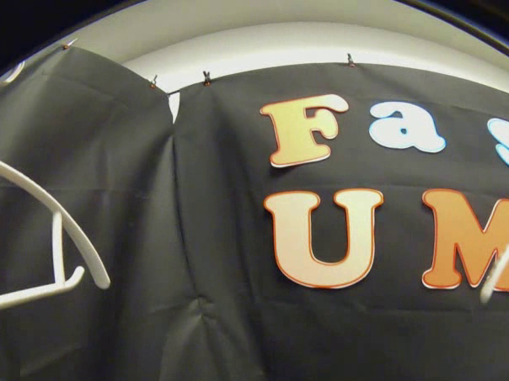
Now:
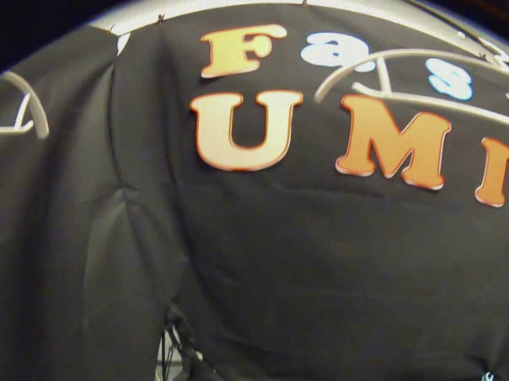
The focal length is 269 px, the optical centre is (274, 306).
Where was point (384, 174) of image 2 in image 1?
[470, 284]
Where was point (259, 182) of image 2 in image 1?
[342, 301]
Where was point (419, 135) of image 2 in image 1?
[500, 230]
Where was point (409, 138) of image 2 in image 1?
[491, 235]
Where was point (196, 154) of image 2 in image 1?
[276, 267]
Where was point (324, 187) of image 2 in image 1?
[409, 305]
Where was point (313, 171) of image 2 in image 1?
[399, 288]
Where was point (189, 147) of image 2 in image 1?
[266, 255]
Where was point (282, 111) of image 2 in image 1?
[364, 215]
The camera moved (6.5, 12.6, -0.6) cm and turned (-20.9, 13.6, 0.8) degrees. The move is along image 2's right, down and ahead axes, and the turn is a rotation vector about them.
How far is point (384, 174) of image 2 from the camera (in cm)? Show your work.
In image 1: (470, 284)
Lens distortion: too large to triangulate
Depth ≈ 65.6 cm
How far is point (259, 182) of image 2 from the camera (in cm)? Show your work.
In image 1: (342, 301)
Lens distortion: too large to triangulate
Depth ≈ 72.0 cm
